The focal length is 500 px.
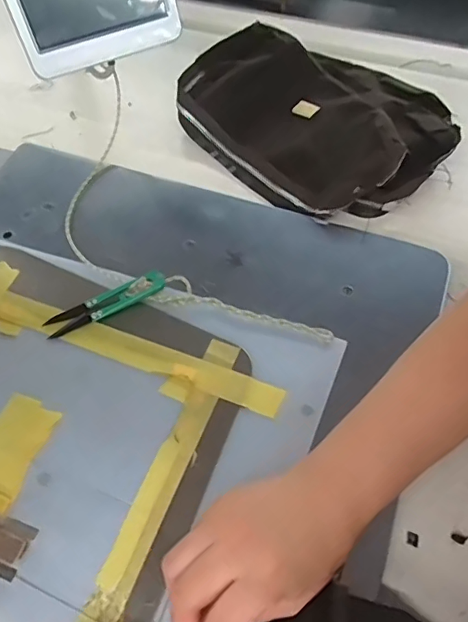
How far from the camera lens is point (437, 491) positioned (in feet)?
1.154

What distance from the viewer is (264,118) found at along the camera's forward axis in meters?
0.556

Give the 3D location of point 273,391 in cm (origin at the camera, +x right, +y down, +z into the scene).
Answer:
(3.0, 6.2, 38.2)

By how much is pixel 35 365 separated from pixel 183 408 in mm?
126

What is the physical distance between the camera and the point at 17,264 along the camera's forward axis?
0.455 m

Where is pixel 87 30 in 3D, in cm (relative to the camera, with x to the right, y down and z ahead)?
(-13.5, -25.9, 46.9)

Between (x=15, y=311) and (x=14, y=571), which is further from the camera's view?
(x=15, y=311)

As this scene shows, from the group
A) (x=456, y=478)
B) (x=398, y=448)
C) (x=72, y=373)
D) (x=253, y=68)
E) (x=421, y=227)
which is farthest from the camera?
(x=253, y=68)

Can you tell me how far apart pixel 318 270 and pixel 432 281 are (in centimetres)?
9.7

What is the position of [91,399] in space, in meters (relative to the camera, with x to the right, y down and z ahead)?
(-0.109, 0.067, 0.380)

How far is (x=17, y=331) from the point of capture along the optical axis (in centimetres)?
41.7

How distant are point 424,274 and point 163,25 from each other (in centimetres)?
33.9

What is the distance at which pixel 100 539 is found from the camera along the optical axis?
33.0 centimetres

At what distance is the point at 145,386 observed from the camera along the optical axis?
1.265 ft

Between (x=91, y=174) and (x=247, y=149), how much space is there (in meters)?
0.164

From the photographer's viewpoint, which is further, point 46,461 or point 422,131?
point 422,131

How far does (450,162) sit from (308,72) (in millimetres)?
182

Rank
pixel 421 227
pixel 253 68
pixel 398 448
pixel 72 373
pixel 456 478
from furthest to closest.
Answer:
pixel 253 68
pixel 421 227
pixel 72 373
pixel 456 478
pixel 398 448

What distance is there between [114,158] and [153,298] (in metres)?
0.208

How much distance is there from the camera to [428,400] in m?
0.314

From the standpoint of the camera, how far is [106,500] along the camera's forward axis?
1.128ft

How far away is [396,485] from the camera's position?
11.81 inches

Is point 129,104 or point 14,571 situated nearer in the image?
point 14,571
